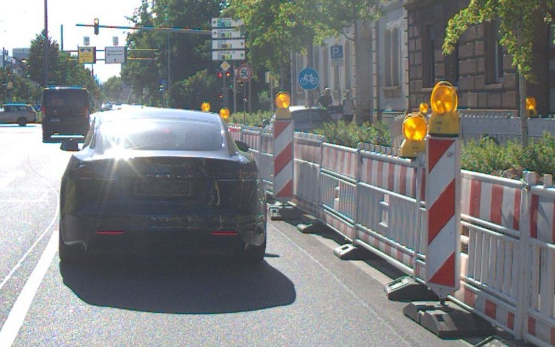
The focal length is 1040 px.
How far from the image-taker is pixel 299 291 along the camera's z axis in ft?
28.6

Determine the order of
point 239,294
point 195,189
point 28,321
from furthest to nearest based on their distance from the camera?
point 195,189
point 239,294
point 28,321

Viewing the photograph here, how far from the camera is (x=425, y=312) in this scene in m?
7.67

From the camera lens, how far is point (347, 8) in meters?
27.1

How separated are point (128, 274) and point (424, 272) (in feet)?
9.11

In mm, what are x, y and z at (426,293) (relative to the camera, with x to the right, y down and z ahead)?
(1128, 867, 8210)

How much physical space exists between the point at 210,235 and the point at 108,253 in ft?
2.91

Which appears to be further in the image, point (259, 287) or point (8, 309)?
point (259, 287)

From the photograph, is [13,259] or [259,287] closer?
[259,287]

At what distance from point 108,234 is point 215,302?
4.08 ft

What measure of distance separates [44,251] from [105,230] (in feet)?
6.72

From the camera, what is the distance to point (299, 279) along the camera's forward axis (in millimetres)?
9323

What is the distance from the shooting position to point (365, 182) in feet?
35.4

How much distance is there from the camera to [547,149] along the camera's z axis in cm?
1627

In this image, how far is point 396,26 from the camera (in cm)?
3767

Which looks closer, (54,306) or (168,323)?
(168,323)

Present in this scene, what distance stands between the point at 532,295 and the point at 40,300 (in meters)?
3.67

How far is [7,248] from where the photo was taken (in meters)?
10.8

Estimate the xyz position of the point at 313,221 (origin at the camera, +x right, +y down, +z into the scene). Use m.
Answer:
(0.43, 0.55, 13.01)

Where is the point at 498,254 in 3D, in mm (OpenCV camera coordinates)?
(1504, 525, 7382)

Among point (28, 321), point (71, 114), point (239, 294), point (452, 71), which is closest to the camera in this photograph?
point (28, 321)

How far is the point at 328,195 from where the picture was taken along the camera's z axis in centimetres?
1271

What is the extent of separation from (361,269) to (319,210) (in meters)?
3.27
